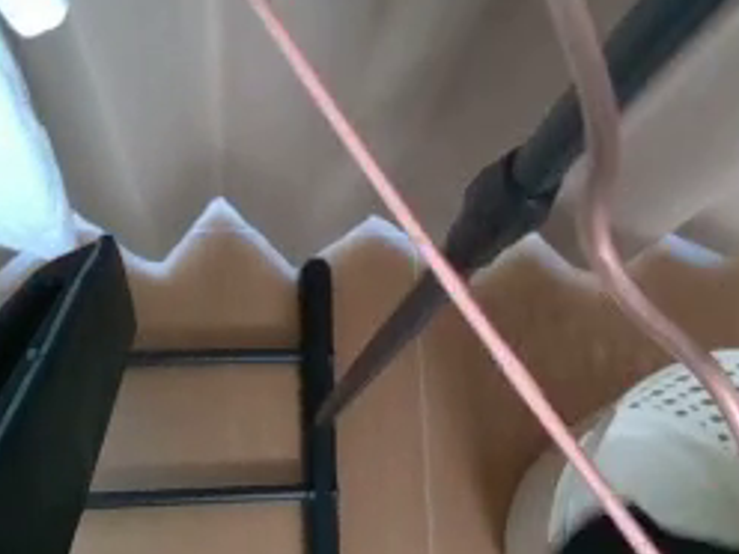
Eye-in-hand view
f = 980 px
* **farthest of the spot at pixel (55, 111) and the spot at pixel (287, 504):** The spot at pixel (287, 504)
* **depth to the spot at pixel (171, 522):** 1.14 m
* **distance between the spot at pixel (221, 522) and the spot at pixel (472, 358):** 0.37 m
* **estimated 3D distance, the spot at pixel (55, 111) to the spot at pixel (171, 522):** 0.58 m
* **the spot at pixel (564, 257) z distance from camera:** 1.29 m
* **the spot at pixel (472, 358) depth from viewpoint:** 1.25 m
